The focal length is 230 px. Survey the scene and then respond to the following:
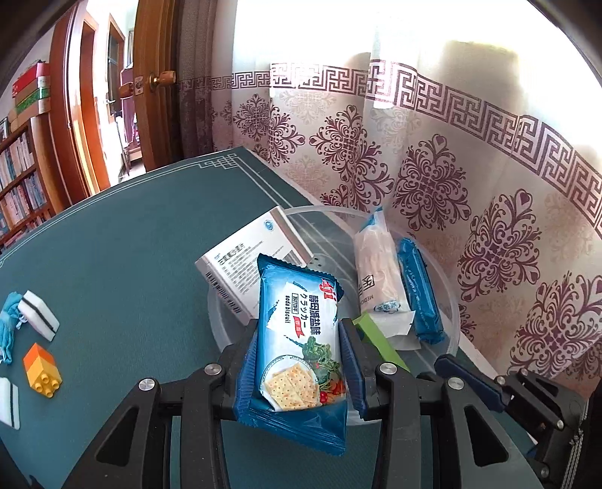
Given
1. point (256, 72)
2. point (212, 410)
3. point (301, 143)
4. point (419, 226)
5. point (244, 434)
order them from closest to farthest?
point (212, 410), point (244, 434), point (419, 226), point (301, 143), point (256, 72)

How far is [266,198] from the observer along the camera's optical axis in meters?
0.33

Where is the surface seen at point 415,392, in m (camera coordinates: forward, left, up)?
(0.063, -0.038, -0.043)

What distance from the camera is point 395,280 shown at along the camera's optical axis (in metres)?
0.19

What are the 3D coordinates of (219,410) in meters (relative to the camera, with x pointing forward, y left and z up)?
(0.064, 0.029, -0.050)

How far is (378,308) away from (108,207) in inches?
17.32

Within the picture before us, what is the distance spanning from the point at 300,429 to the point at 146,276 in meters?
0.22

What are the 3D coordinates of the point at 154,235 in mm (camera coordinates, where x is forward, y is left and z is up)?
(258, 195, 39)

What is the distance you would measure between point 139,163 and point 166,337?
3.43 metres

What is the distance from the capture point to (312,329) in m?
0.11

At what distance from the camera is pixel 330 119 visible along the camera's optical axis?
34.6 cm

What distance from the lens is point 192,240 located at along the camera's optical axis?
258 mm

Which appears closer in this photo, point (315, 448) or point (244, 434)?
point (315, 448)

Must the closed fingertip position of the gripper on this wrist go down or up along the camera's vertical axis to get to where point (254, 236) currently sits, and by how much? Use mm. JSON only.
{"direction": "up", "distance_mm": 58}

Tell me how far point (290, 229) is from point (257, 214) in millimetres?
97

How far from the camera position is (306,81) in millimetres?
290

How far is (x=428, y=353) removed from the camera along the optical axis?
0.600ft

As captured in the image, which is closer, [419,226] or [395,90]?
[395,90]

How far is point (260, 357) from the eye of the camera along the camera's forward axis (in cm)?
9.8

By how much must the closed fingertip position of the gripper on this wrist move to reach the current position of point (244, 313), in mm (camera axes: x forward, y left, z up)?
(33, 43, -1)

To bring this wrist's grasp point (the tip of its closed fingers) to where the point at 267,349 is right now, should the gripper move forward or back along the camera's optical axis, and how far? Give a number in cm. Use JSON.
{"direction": "back", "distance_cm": 3.0}

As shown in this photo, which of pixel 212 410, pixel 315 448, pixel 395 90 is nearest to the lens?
pixel 212 410

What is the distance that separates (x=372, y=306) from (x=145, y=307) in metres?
0.21

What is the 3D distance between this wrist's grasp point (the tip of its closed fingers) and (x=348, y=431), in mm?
95

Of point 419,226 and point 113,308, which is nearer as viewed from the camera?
point 113,308

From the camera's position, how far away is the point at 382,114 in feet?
0.63

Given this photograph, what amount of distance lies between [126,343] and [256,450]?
0.15 m
